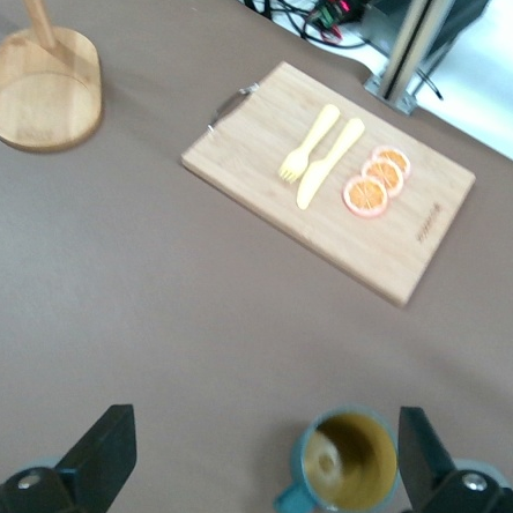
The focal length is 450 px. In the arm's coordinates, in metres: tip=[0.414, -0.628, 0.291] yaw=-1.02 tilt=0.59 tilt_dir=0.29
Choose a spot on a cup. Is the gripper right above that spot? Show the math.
Cup: pixel (343, 454)
Spot straight below the gripper: (233, 471)
Error right in the image ≈ 0.107 m
Error up in the image ≈ 0.014 m
Image right, in the arm's axes = (cos(yaw), sin(yaw)) = (cos(-1.02), sin(-1.02)) = (0.523, -0.852)
Image up, in the arm's axes = (-sin(yaw), cos(yaw)) = (0.852, 0.523)
Move = error right * image right + error up * image up = 0.107 * (0.523, -0.852) + 0.014 * (0.852, 0.523) = (0.068, -0.084) m
Goal = tip + move = (0.414, -0.628) + (0.068, -0.084) = (0.482, -0.712) m
Distance to move = sqrt(0.068^2 + (-0.084)^2) = 0.108 m
Lined up (within 0.02 m)? 0.108 >= 0.02, so no
